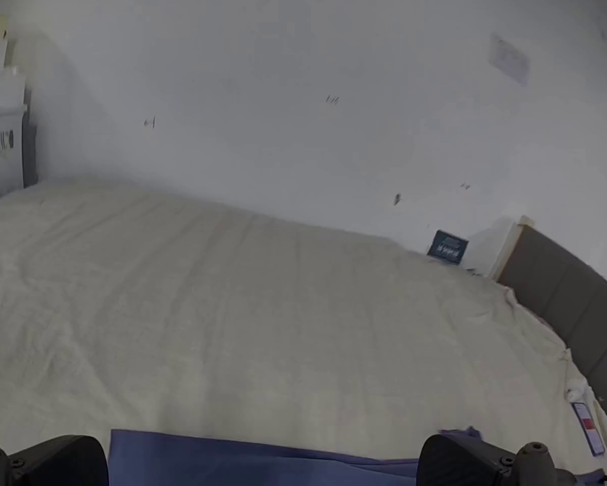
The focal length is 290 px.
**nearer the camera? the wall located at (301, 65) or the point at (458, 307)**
point at (458, 307)

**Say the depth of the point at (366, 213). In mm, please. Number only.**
1095

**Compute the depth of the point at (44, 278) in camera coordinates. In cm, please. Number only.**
35.4

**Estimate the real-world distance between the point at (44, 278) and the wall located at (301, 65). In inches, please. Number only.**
38.4

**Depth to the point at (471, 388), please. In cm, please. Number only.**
42.1

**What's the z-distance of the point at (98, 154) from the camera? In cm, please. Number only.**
94.7

